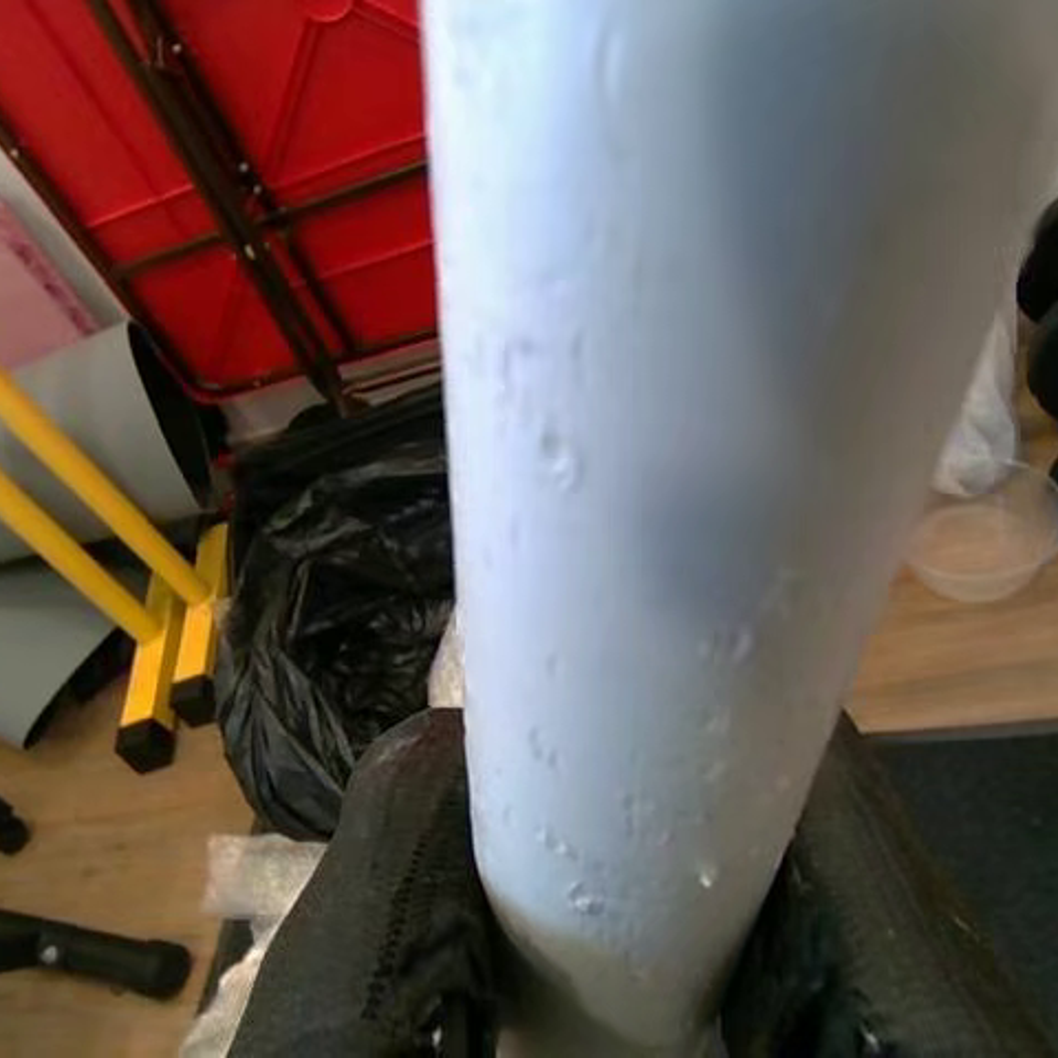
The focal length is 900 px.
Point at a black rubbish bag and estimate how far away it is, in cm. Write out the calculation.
Position in the image: (340, 607)
Edge pixels: (313, 837), (356, 443)
Apparent size = √((356 - 313)² + (837 - 443)²) = 396 px
True size ≈ 37.2 cm
Depth = focal length × true size / apparent size = 900 × 37.2 / 396 = 84.5 cm
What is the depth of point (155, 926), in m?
0.936
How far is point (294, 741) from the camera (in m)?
0.744
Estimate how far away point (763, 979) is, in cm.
6.6
